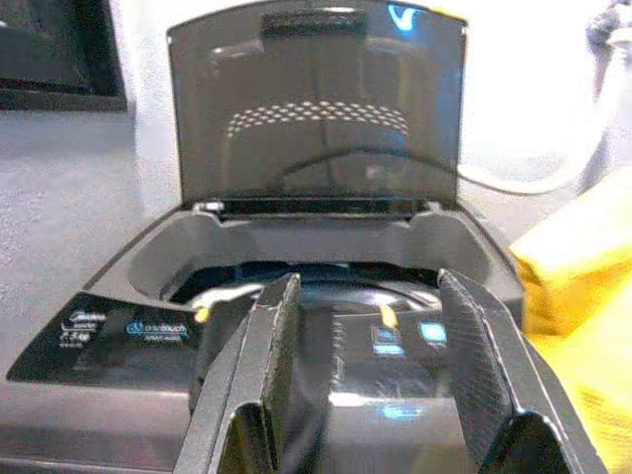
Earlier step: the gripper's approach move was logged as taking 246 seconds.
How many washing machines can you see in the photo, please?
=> There is one washing machine in the photo.
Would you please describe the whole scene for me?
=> A top-loading washing machine stands with its dark lid raised, and two dark gripper fingers reach towards it from the bottom of the view. Some bright yellow fabric is on the right, and a pale hose hangs near the light wall behind.
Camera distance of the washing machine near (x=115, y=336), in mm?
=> ~340 mm
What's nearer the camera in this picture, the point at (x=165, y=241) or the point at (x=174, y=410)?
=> The point at (x=174, y=410)
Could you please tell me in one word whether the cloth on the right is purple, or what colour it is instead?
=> Yellow
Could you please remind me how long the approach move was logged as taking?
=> It took 246 seconds.
